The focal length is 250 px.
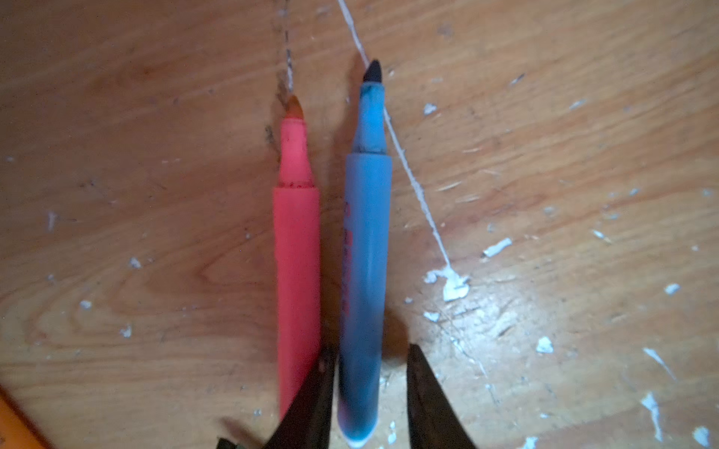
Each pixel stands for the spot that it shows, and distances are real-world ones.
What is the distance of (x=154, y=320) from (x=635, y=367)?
19.1 centimetres

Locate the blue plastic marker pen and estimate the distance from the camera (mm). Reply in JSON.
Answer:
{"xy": [365, 252], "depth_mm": 79}

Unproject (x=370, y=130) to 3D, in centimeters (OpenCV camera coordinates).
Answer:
(0.1, -2.4, 7.7)

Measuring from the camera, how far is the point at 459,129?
8.7cm

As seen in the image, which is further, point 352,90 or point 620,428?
point 620,428

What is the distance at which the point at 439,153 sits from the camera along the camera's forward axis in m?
0.09

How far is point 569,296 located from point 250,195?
12.4 cm

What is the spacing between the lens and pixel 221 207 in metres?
0.09

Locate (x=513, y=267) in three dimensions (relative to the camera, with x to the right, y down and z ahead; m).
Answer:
(0.055, 0.018, 0.094)

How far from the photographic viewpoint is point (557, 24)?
0.08 m

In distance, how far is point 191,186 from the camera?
0.296ft

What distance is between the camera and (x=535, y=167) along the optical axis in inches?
3.48

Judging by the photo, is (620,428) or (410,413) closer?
(410,413)

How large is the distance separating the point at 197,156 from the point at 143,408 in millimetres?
102

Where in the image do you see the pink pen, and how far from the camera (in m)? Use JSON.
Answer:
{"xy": [297, 264], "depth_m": 0.082}

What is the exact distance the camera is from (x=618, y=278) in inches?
3.73

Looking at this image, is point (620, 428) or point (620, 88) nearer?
point (620, 88)

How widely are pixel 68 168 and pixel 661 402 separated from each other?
0.798ft

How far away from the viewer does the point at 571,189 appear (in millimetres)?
90
